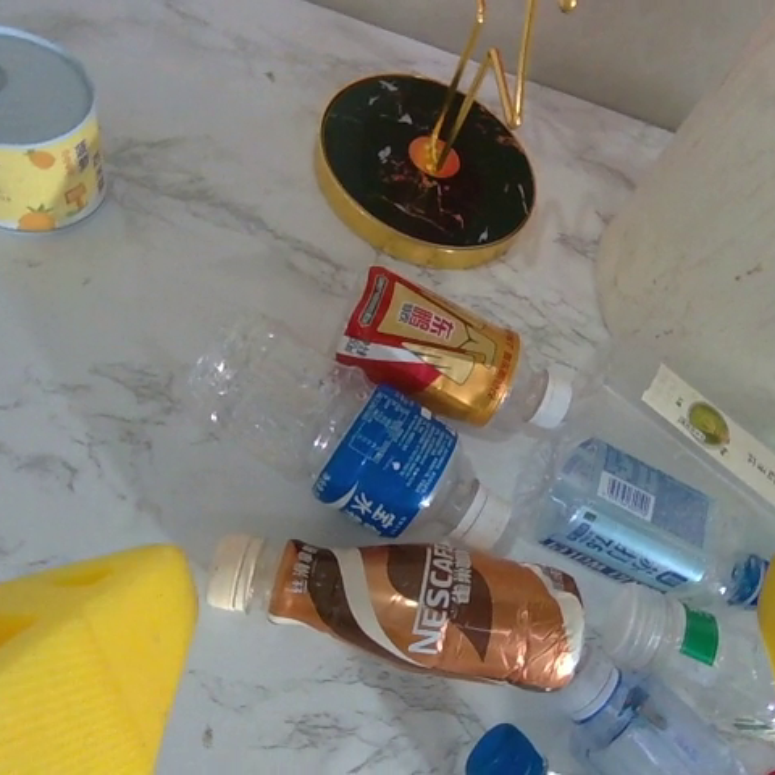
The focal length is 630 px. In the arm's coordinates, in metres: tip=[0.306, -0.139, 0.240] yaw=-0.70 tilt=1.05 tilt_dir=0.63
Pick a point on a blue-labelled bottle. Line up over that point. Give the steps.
Blue-labelled bottle: pixel (381, 460)
Going straight down, the gripper lands at: (280, 669)
Error right in the picture ≈ 0.023 m
Error up in the picture ≈ 0.082 m
Picture right, in the arm's axes = (cos(yaw), sin(yaw)) = (cos(-0.70), sin(-0.70)) = (0.765, -0.644)
Picture up, in the arm's axes = (-sin(yaw), cos(yaw)) = (0.644, 0.765)
Move = error right * picture right + error up * picture up = 0.023 * (0.765, -0.644) + 0.082 * (0.644, 0.765) = (0.070, 0.048) m
Target = tip + move = (0.306, -0.139) + (0.070, 0.048) = (0.376, -0.091) m
Length of the move = sqrt(0.070^2 + 0.048^2) = 0.085 m
Lined up before moving (within 0.02 m)? 0.085 >= 0.02, so no
